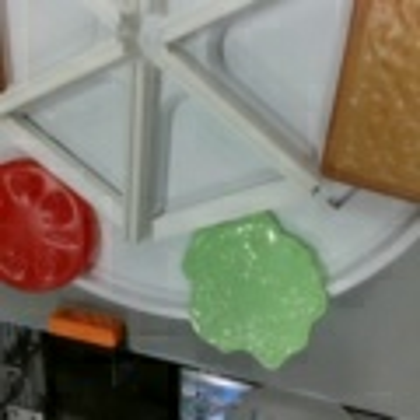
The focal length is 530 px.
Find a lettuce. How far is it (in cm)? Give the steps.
Location: (257, 288)
Edges: (186, 251), (318, 317)
Span in the image = √((318 - 186)² + (317 - 251)²) = 148 px
True span ≈ 6.9 cm
Depth = focal length · true span / span in the image = 530 · 6.9 / 148 = 24.7 cm
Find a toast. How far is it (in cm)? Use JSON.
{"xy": [379, 96], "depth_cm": 19.1}
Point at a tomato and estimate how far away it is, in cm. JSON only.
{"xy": [43, 225], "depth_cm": 26.9}
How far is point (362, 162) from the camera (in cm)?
20.2
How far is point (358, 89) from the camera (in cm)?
19.4
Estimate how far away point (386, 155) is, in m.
0.20
